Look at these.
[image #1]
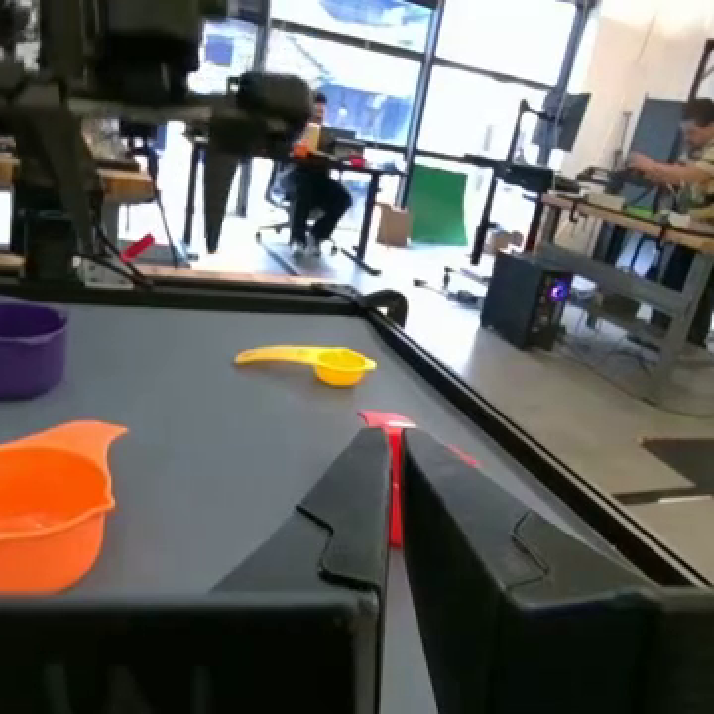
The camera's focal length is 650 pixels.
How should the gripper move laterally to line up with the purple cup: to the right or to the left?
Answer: left
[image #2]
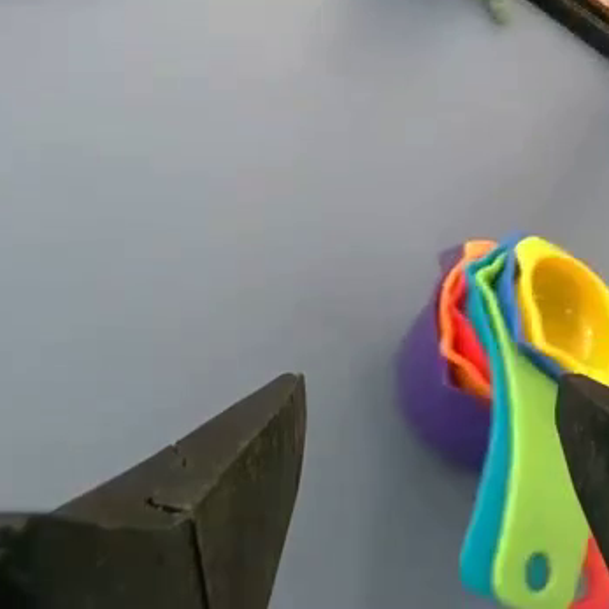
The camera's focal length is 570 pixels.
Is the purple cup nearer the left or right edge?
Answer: right
